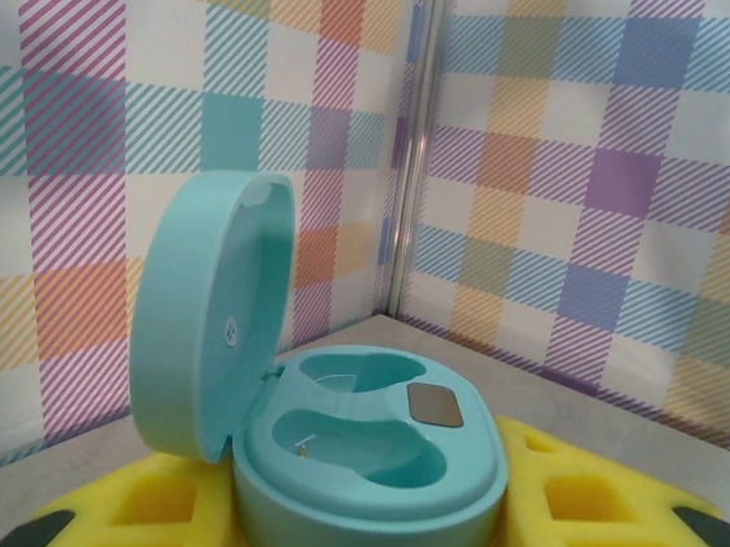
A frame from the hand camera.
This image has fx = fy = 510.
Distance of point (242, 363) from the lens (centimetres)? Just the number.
9

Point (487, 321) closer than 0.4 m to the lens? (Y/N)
N

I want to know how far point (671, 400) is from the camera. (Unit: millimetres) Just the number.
737

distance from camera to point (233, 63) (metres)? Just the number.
0.57

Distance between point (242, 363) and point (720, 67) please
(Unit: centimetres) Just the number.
78

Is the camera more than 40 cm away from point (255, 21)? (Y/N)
Y

